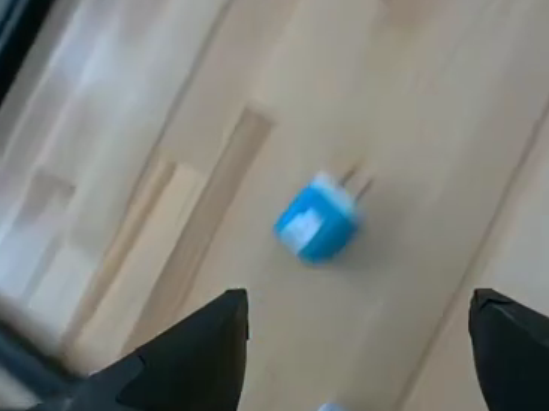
Q: Does the camera see the spot at 39,251 at a greater distance than the spot at 431,184? Write 1 for yes and 0 for no.
A: 1
Q: Distance of the spot at 459,328 from camera < 6 inches? Write 1 for yes and 0 for no.
A: 0
Q: Given 20 inches, is the spot at 489,150 nearer the camera than that? Write 1 for yes and 0 for no.
A: 1
Q: camera to the spot at 465,301 distance pls
(in inches)
A: 9.8 inches
